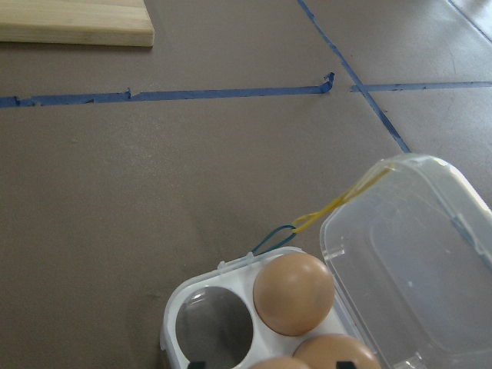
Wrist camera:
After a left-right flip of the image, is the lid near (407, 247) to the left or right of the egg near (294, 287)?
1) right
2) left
2
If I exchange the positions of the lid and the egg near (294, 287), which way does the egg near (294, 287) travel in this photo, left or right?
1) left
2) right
2
